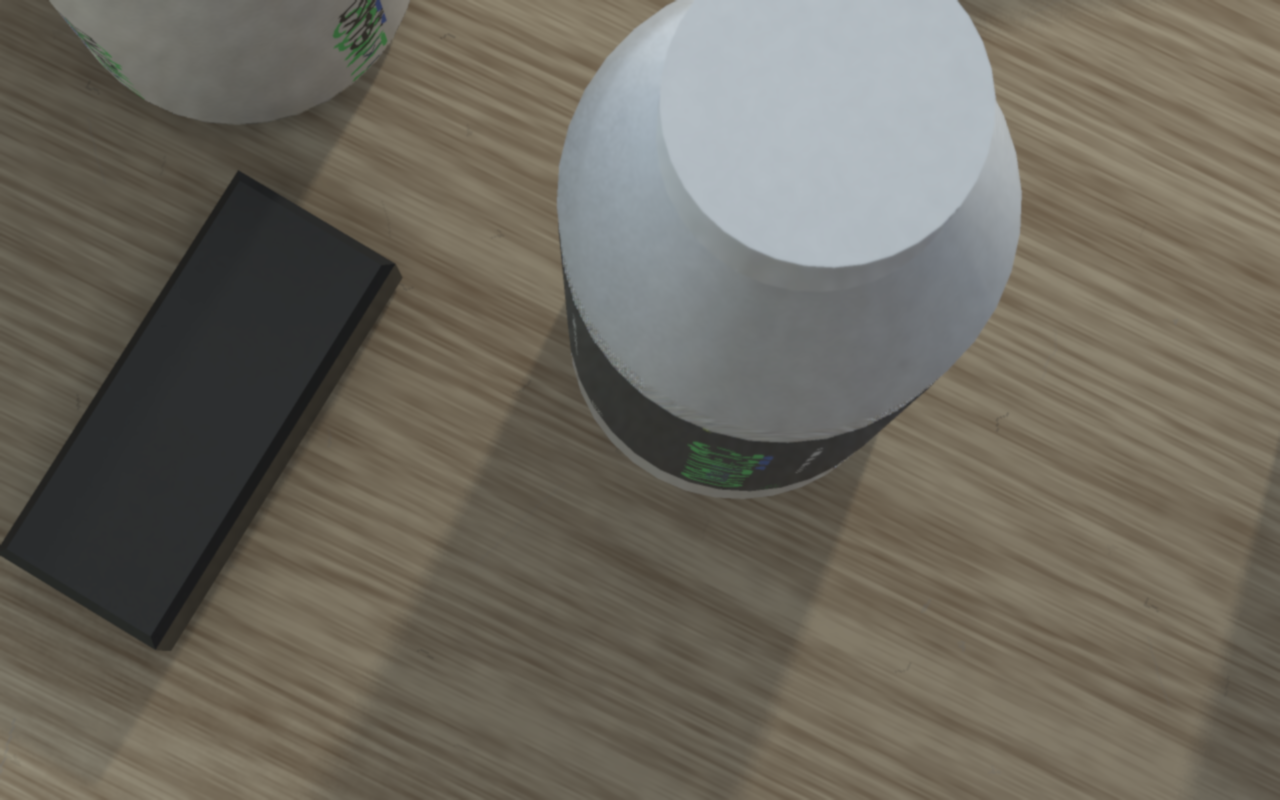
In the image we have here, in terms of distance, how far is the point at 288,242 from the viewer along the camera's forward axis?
0.323m

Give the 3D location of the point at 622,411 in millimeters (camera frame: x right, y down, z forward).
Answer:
(-2, 1, 285)

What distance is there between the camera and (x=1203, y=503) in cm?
33.5

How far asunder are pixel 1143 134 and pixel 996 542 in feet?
0.215

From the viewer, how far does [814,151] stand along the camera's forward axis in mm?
202

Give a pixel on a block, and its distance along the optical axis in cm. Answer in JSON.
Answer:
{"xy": [201, 413], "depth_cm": 32.0}

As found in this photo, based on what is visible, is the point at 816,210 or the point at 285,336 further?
the point at 285,336

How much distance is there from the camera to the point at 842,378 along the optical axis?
0.232 m

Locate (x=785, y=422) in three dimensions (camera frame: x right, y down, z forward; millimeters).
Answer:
(15, 2, 239)

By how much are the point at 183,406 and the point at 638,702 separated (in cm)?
7.8

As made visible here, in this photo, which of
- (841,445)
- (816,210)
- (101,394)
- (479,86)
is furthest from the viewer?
(479,86)

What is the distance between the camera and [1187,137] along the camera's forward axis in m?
0.342

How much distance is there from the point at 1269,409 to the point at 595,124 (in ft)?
0.470

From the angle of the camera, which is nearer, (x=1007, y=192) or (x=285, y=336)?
(x=1007, y=192)

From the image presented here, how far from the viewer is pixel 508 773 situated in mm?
329

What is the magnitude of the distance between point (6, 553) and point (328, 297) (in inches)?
2.26

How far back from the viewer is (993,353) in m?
0.337

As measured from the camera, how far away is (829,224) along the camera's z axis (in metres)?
0.201
